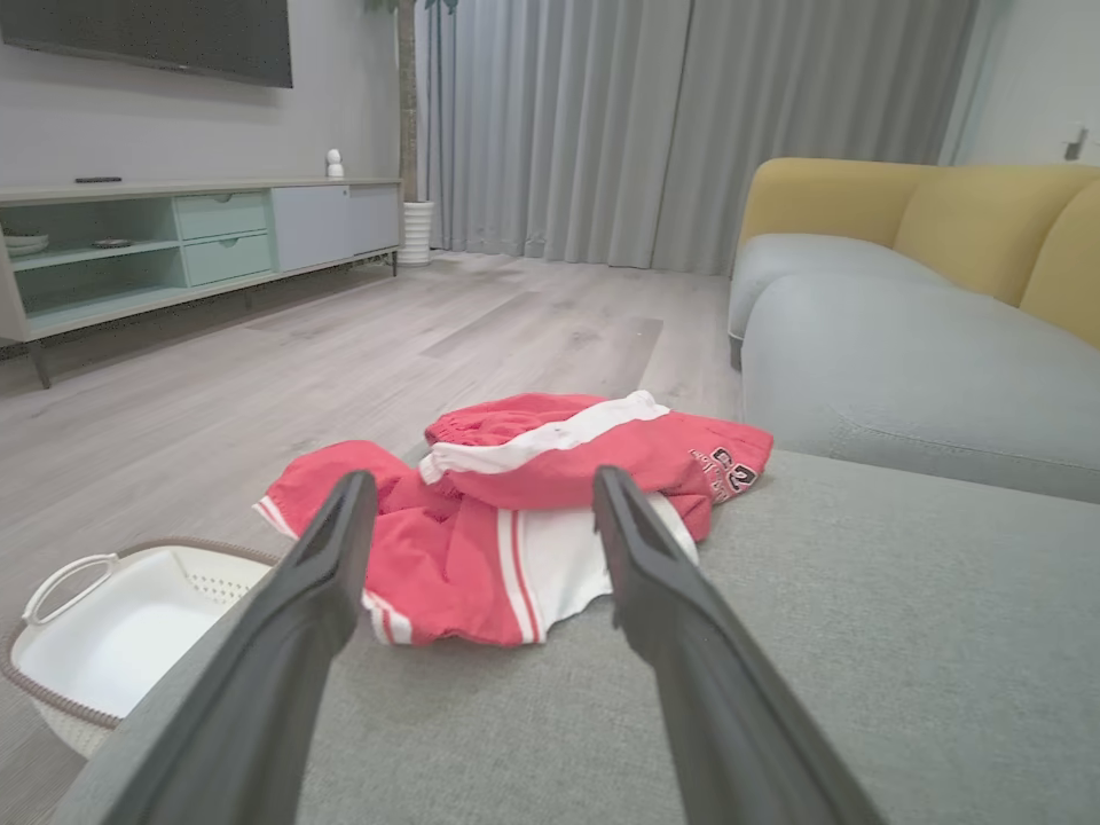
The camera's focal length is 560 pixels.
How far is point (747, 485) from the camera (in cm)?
40.6
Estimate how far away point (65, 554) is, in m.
0.914
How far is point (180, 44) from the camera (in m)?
1.961
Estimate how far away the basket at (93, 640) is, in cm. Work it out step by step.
True size ≈ 23.8 cm
Edges: (33, 703), (191, 539)
Size in the image = sqrt((191 - 33)^2 + (703 - 539)^2) = 228 px
Depth = focal length * true size / size in the image = 560 * 23.8 / 228 = 58.5 cm
